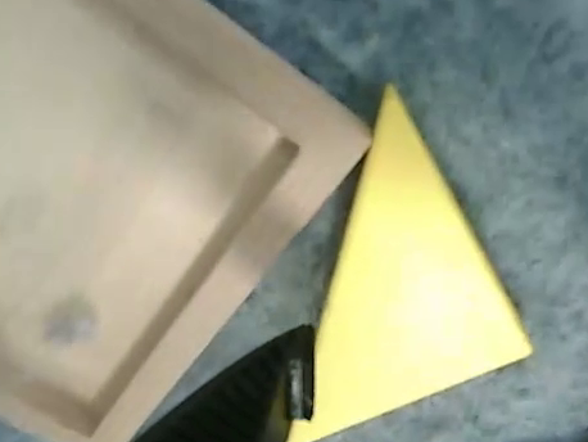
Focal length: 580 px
How far from the camera would you say the yellow triangle seen at (411, 280) is? Use a full sentence.
Answer: The z-distance from the camera to the yellow triangle seen at (411, 280) is 13 centimetres.
In three-dimensional space, how far apart are pixel (424, 382) and the yellow triangle seen at (411, 280)? Use a full sentence.
Answer: The distance from pixel (424, 382) to the yellow triangle seen at (411, 280) is 3 centimetres.
What's the range from the camera to pixel (480, 140)? Use a full sentence.
Answer: The picture puts pixel (480, 140) at a depth of 12 centimetres.
